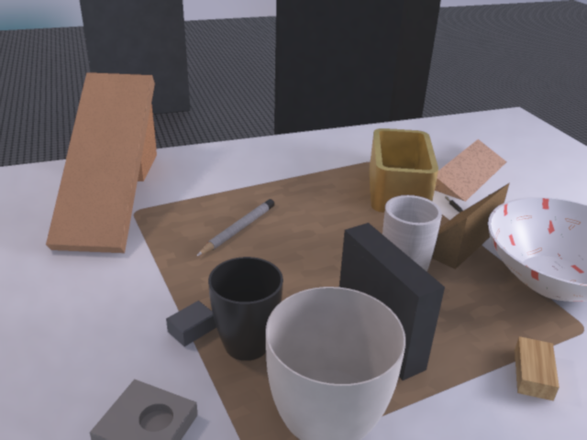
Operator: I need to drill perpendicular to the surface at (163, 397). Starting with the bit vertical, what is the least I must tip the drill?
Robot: 0°
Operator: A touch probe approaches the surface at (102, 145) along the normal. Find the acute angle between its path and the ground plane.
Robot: 58°
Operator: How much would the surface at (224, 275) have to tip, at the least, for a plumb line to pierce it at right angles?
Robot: 87°
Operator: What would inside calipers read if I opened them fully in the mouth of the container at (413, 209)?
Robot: 5.2 centimeters
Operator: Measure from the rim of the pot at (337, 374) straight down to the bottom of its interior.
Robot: 8.4 centimeters
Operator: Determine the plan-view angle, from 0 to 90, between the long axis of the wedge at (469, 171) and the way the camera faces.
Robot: 36°
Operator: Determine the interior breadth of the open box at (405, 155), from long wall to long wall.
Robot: 6.2 centimeters
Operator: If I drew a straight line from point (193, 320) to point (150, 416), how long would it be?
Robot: 10.3 centimeters
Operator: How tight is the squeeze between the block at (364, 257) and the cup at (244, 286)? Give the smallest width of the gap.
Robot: 7.1 centimeters
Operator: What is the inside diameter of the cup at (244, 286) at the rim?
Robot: 6.1 centimeters
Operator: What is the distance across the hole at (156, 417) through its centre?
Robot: 2.7 centimeters
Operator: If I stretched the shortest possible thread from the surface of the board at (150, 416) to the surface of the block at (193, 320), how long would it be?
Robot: 6.1 centimeters
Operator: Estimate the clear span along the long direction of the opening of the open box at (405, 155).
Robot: 11.3 centimeters
